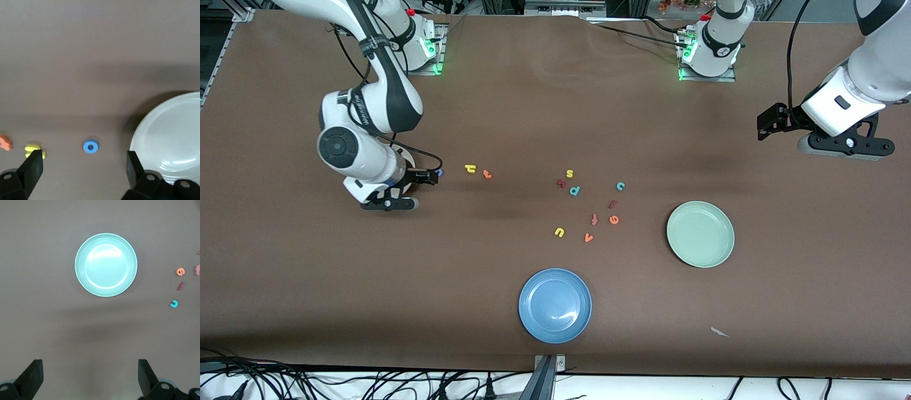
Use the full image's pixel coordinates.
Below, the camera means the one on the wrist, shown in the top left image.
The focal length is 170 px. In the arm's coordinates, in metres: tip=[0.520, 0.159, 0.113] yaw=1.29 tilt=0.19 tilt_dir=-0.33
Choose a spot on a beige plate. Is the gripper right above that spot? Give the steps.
Beige plate: at (189, 138)
Going straight down, the gripper lands at: (90, 109)
Gap right in the picture ≈ 0.170 m
Gap up in the picture ≈ -0.055 m
Picture right, in the arm's axes = (cos(yaw), sin(yaw)) = (cos(1.29), sin(1.29)) = (0.277, 0.961)
Picture up, in the arm's axes = (-sin(yaw), cos(yaw)) = (-0.961, 0.277)
Move = gap right · picture right + gap up · picture up = 0.170 · (0.277, 0.961) + (-0.055) · (-0.961, 0.277) = (0.100, 0.148) m
Goal = tip + move = (0.520, 0.159) + (0.100, 0.148) = (0.620, 0.307) m
Length of the move = √(0.100² + 0.148²) = 0.179 m
Lined up (within 0.02 m)? 0.179 ≥ 0.02, so no
